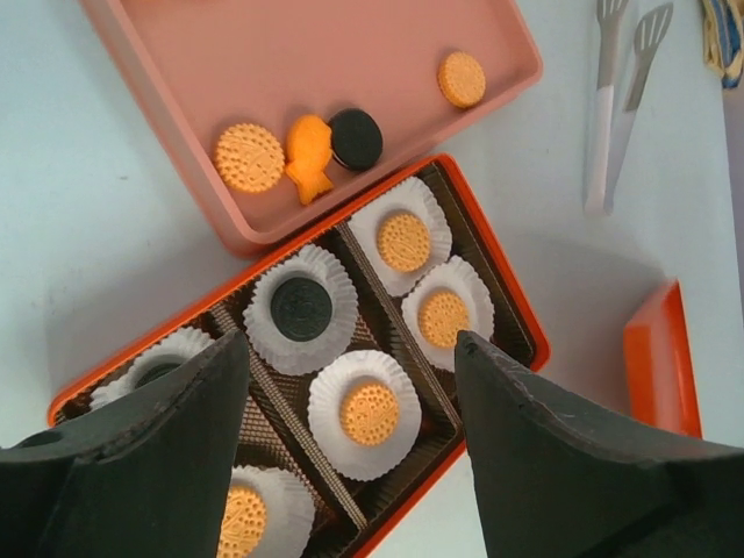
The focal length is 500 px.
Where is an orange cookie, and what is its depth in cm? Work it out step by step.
Pixel: (249, 159)
Edges: (215, 152), (282, 163)
Apparent span = √((282 - 215)² + (163 - 152)²) = 68 px
Physical span ≈ 4.6 cm
Depth = focal length · physical span / apparent span = 500 · 4.6 / 68 = 33.8 cm
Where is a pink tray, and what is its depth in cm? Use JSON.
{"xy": [228, 63], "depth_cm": 35.1}
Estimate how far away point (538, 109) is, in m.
0.520
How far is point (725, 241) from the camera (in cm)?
67.6
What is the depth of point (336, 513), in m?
0.350
